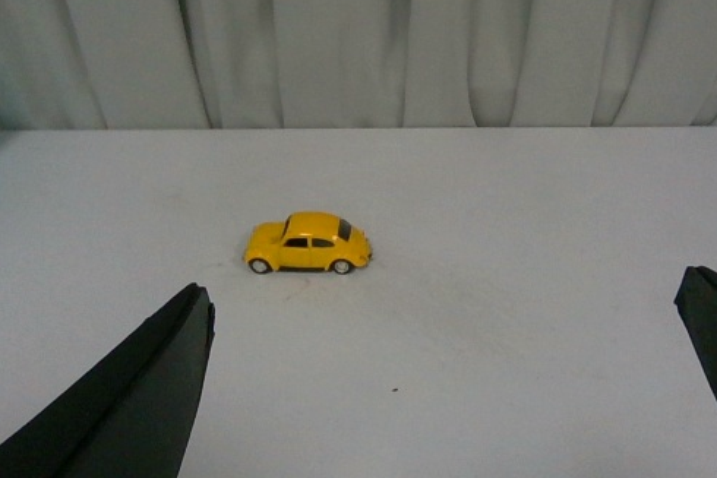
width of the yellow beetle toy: 1.8 in
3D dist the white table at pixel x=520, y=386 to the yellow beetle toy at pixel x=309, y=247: 7.2 in
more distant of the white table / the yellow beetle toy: the yellow beetle toy
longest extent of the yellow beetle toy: 3.9 in
